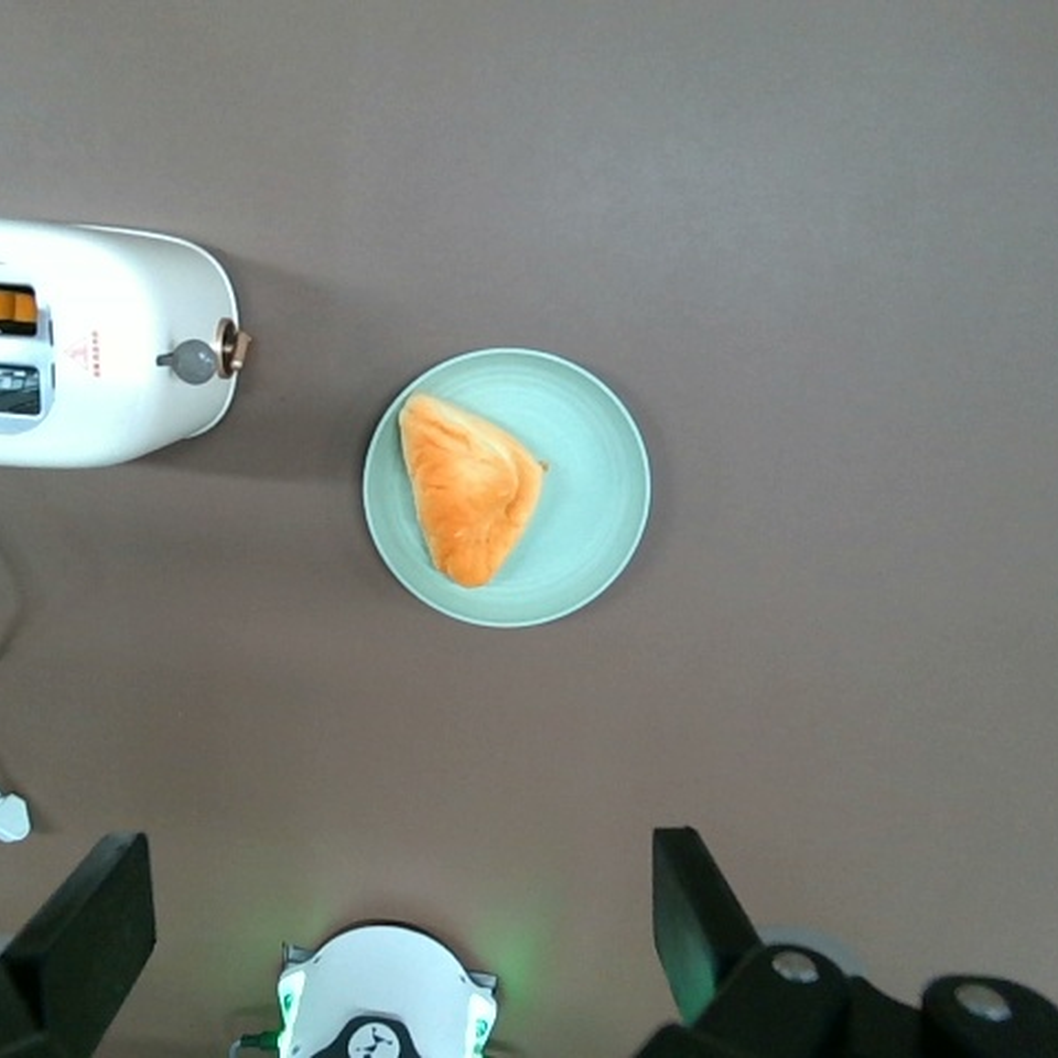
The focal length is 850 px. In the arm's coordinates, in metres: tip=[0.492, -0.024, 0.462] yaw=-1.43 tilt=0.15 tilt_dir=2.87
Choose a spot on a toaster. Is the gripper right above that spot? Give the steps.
Toaster: at (109, 358)
Going straight down, the gripper lands at: (489, 437)
Offset right in the image ≈ -0.194 m
Offset up in the image ≈ 0.066 m
Image right, in the arm's axes = (cos(yaw), sin(yaw)) = (cos(-1.43), sin(-1.43)) = (0.140, -0.990)
Image up, in the arm's axes = (-sin(yaw), cos(yaw)) = (0.990, 0.140)
Move = offset right · image right + offset up · image up = -0.194 · (0.140, -0.990) + 0.066 · (0.990, 0.140) = (0.038, 0.201) m
New position = tip + move = (0.492, -0.024) + (0.038, 0.201) = (0.530, 0.177) m
Length of the move = √(0.038² + 0.201²) = 0.205 m
Lined up (within 0.02 m)? 0.205 ≥ 0.02, so no
